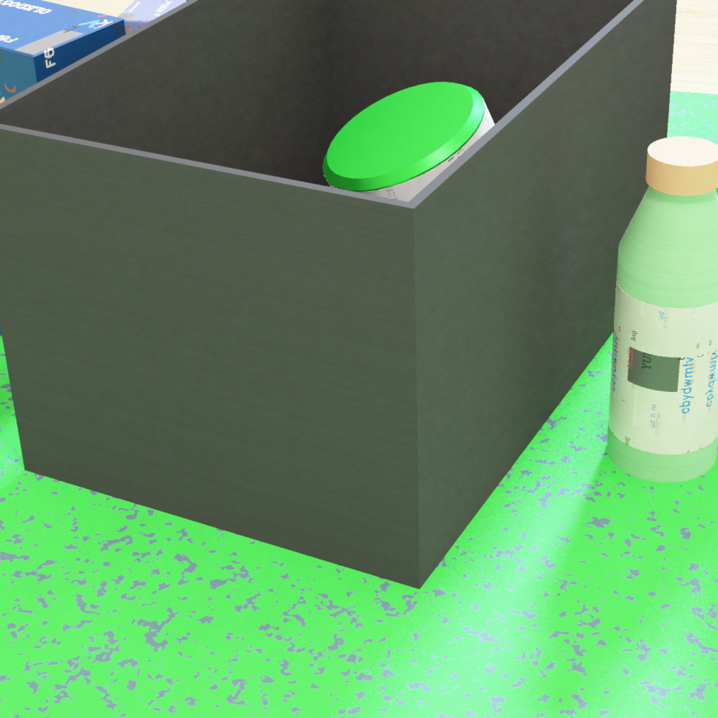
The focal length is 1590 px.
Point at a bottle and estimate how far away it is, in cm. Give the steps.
Location: (668, 320)
Opposite edges: (662, 138), (662, 482)
Apparent size = 482 - 138 = 344 px
Real size: about 15.2 cm
Distance from the camera = focal length * real size / apparent size = 1590 * 15.2 / 344 = 70.3 cm
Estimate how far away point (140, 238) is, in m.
0.624
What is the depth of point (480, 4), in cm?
83.8
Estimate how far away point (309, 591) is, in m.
0.645
